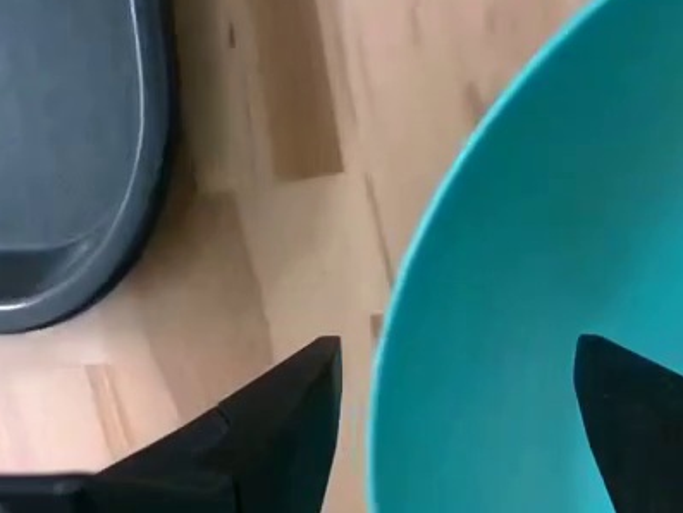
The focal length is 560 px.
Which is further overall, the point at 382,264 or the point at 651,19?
the point at 382,264

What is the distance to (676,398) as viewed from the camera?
0.072 meters

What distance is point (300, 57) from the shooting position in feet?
0.516

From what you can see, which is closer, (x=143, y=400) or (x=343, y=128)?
(x=343, y=128)

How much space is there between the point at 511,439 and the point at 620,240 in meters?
0.061

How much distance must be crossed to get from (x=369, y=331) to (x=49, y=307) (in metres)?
0.091

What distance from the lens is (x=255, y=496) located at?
2.50 inches

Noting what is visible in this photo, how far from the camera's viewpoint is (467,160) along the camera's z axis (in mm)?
119

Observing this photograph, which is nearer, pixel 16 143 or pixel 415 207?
pixel 415 207

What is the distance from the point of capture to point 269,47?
6.28 inches

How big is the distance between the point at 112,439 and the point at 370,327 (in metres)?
0.103

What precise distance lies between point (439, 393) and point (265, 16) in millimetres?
112

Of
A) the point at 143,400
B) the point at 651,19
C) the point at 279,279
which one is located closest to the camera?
the point at 651,19

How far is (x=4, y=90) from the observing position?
0.188 metres

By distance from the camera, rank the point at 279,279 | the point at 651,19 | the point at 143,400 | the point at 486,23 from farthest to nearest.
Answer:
the point at 143,400 → the point at 279,279 → the point at 486,23 → the point at 651,19

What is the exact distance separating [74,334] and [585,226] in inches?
6.55

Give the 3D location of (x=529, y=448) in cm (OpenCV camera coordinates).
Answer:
(5.2, 5.3, 14.7)

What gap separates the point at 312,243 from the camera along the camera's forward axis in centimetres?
16.5

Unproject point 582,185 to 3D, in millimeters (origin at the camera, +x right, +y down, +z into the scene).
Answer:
(58, -17, 129)

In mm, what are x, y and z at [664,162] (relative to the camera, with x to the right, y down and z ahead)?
(78, -23, 126)

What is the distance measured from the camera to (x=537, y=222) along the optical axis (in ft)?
0.433

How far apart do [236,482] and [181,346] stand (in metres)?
0.133

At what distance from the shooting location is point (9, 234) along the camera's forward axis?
7.73 inches
